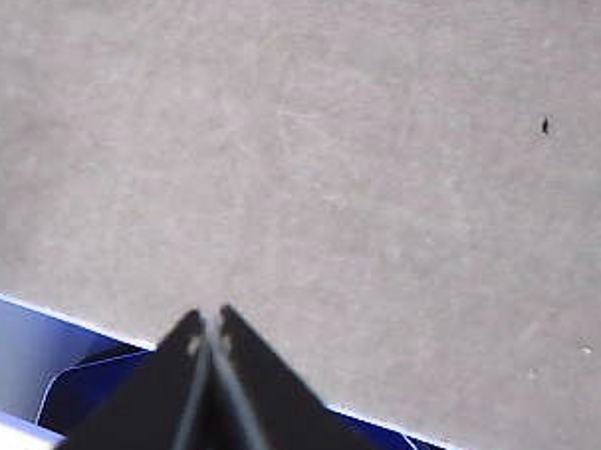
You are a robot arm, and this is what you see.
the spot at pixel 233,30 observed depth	39 centimetres
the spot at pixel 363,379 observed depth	36 centimetres
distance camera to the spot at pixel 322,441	9 centimetres
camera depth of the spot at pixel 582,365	35 centimetres
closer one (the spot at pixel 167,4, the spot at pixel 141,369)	The spot at pixel 141,369
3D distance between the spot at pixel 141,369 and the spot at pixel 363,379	26 centimetres
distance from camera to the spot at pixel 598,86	36 centimetres
